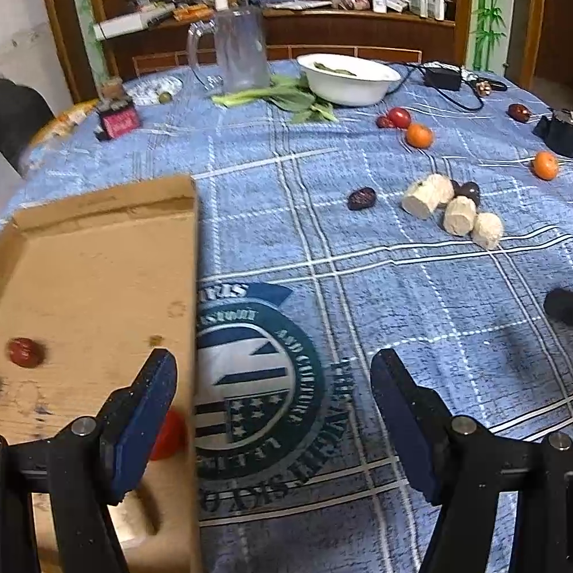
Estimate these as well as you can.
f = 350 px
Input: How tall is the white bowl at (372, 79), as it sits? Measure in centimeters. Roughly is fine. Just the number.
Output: 6
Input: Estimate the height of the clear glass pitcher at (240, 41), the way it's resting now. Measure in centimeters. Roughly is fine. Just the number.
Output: 14
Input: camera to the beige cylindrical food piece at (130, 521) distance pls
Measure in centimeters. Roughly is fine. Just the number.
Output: 12
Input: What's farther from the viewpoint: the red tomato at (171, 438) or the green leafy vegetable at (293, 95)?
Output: green leafy vegetable
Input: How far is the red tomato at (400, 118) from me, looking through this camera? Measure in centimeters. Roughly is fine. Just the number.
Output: 39
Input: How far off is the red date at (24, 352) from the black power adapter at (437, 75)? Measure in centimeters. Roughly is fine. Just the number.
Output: 69
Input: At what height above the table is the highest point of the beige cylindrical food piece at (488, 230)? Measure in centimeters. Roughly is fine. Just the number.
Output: 2
